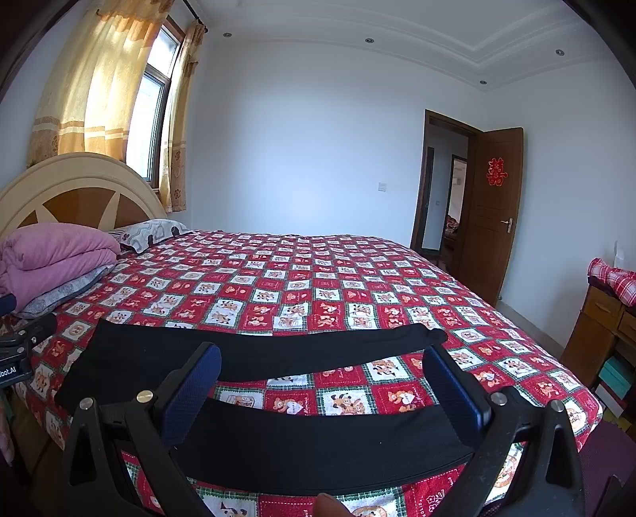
Can you tell me which is farther away, the open door at (x=493, y=210) or point (x=275, y=383)? Format: JSON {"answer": "open door at (x=493, y=210)"}
Is point (x=354, y=371) farther from the camera than point (x=216, y=168), or is it the other way around? Format: JSON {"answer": "point (x=216, y=168)"}
Camera distance of point (x=237, y=76)? Answer in metres. Format: JSON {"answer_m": 1.85}
Distance of point (x=365, y=131) from camera < 3m? Format: JSON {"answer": true}
depth of point (x=295, y=115)
Answer in metres. Format: JSON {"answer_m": 2.10}
How much distance separates the camera from point (x=357, y=146)? Answer in metres. Format: JSON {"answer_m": 2.27}
Distance, point (x=237, y=76) to the open door at (x=493, y=210)? Answer in metres. Format: JSON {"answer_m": 3.16}
